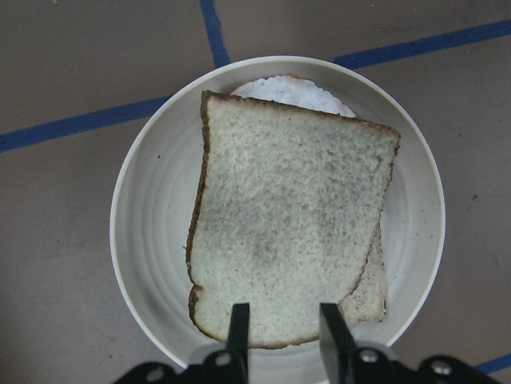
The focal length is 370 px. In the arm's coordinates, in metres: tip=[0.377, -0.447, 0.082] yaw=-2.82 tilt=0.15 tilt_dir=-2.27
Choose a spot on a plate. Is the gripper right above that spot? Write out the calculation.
Plate: at (155, 192)
Spot straight below the gripper: (268, 293)
Error right in the picture ≈ -0.063 m
Error up in the picture ≈ 0.057 m
Picture right, in the arm's axes = (cos(yaw), sin(yaw)) = (cos(-2.82), sin(-2.82)) = (-0.949, -0.316)
Picture up, in the arm's axes = (-sin(yaw), cos(yaw)) = (0.316, -0.949)
Move = error right × picture right + error up × picture up = -0.063 × (-0.949, -0.316) + 0.057 × (0.316, -0.949) = (0.078, -0.034) m
Goal = tip + move = (0.377, -0.447) + (0.078, -0.034) = (0.455, -0.481) m
Distance to move = √(0.078² + (-0.034)²) = 0.085 m
Lined up (within 0.02 m)? 0.085 ≥ 0.02, so no
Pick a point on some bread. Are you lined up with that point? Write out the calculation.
Bread: at (295, 178)
Spot straight below the gripper: (268, 293)
Error right in the picture ≈ 0.014 m
Error up in the picture ≈ 0.063 m
Picture right, in the arm's axes = (cos(yaw), sin(yaw)) = (cos(-2.82), sin(-2.82)) = (-0.949, -0.316)
Picture up, in the arm's axes = (-sin(yaw), cos(yaw)) = (0.316, -0.949)
Move = error right × picture right + error up × picture up = 0.014 × (-0.949, -0.316) + 0.063 × (0.316, -0.949) = (0.007, -0.064) m
Goal = tip + move = (0.377, -0.447) + (0.007, -0.064) = (0.384, -0.511) m
Distance to move = √(0.007² + (-0.064)²) = 0.064 m
Lined up (within 0.02 m)? 0.064 ≥ 0.02, so no
